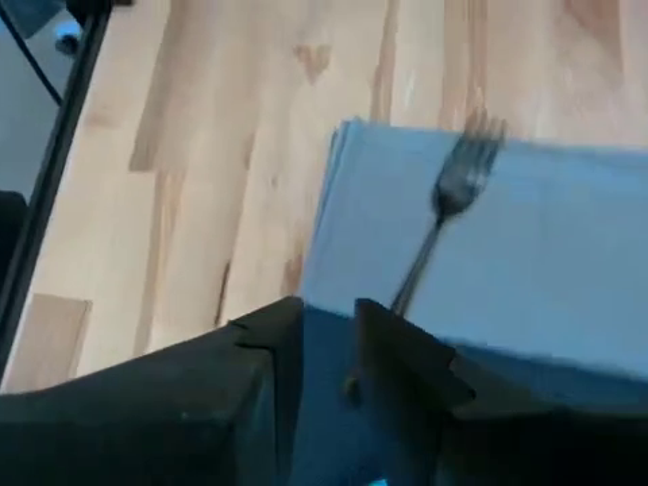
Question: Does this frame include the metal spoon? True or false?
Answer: False.

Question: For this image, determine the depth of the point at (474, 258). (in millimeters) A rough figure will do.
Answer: 247 millimeters.

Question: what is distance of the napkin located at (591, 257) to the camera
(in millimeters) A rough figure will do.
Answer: 240 millimeters.

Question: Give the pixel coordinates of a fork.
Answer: (443, 222)

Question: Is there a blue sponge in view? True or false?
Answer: False.

